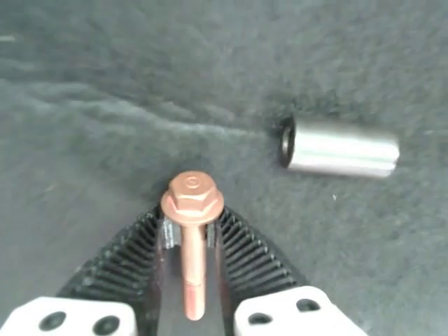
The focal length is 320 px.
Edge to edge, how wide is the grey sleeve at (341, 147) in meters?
0.02 m.

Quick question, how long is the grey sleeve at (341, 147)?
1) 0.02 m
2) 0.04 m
2) 0.04 m

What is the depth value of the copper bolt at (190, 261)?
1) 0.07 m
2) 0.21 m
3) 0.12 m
3) 0.12 m

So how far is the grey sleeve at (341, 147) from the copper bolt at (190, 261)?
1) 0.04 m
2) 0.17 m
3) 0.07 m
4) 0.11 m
3) 0.07 m

